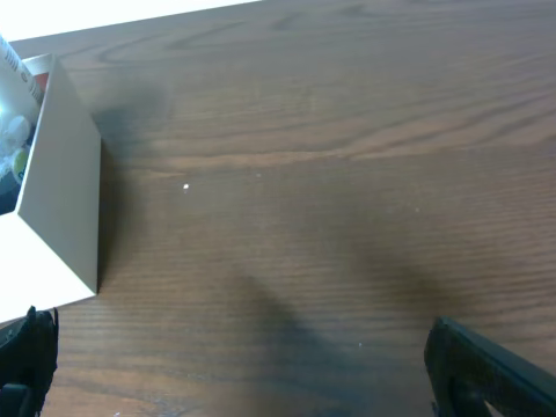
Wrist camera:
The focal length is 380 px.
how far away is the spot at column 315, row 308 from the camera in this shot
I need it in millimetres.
About 231 mm.
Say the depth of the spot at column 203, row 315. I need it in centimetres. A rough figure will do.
About 23 cm.
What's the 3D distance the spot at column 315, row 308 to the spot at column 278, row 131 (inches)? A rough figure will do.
About 7 in.
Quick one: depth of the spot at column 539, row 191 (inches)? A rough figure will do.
About 11 in.
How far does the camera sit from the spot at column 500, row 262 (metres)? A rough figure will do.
About 0.24 m.
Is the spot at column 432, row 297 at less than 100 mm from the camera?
Nope.
